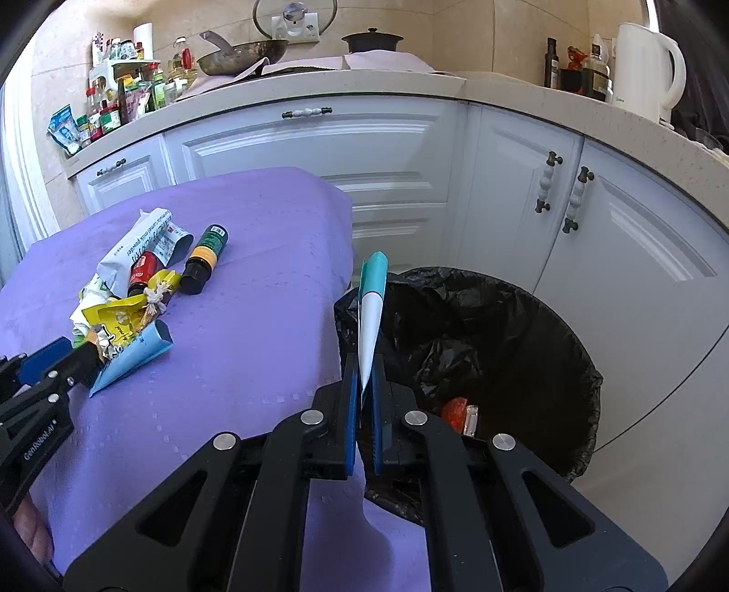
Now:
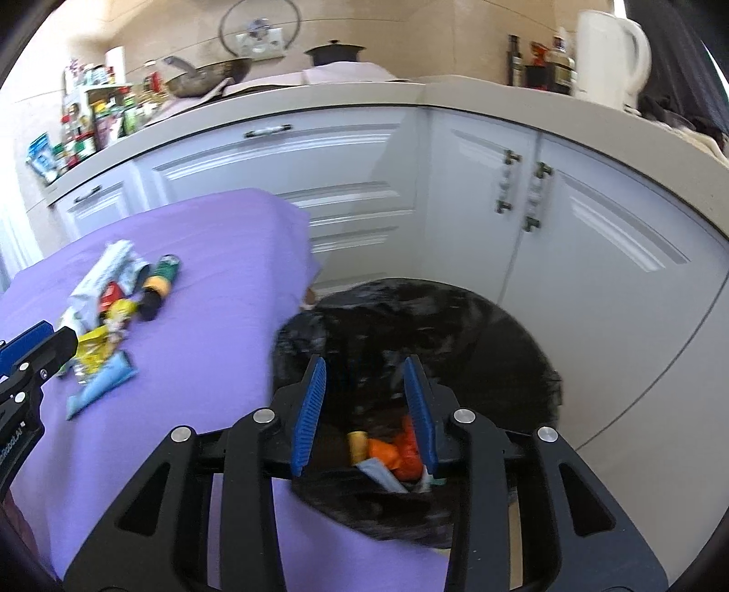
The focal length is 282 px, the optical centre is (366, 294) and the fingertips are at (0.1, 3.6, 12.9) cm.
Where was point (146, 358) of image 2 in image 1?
[188, 335]
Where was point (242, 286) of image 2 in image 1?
[303, 263]
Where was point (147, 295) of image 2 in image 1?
[191, 266]
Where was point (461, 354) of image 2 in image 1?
[505, 348]
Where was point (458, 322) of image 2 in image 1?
[504, 316]
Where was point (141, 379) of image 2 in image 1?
[181, 357]
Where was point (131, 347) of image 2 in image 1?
[171, 322]
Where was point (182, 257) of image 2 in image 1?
[228, 230]
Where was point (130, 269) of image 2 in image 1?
[166, 239]
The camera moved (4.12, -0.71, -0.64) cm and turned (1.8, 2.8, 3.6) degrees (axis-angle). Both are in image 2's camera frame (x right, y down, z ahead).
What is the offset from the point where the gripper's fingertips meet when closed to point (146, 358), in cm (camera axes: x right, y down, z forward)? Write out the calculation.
In image 1: (188, 335)
Lens distortion: too large to triangulate
Depth by eye ≈ 15.3 cm
Right of the camera ≈ -15.7 cm
Down from the camera ≈ 4.6 cm
Offset = (right, down, depth) - fingertips = (-15.7, 4.6, 15.3) - (0.1, 3.6, 12.9) = (-15.8, 1.0, 2.4) cm
If I closed now, would that point be between the fingertips? no
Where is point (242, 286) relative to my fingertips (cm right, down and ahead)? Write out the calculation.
In image 1: (303, 263)
Lens distortion: too large to triangulate
Depth by eye ≈ 21.0 cm
Right of the camera ≈ -9.9 cm
Down from the camera ≈ -0.6 cm
Offset = (right, down, depth) - fingertips = (-9.9, -0.6, 21.0) - (0.1, 3.6, 12.9) = (-10.0, -4.2, 8.1) cm
If I closed now, would that point be between the fingertips? no
